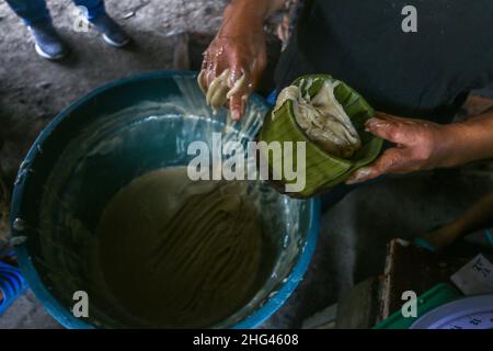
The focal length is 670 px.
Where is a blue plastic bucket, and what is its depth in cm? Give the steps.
Location: (114, 161)
Edge pixels: (15, 188), (318, 201)
Apparent size = √((318 - 15)² + (201 - 188)²) = 303 px
Actual size ≈ 49.0 cm
Distance = focal length · actual size / apparent size = 670 · 49.0 / 303 = 108.3 cm
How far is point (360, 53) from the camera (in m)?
0.960
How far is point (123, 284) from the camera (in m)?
1.115
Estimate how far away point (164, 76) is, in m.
1.099
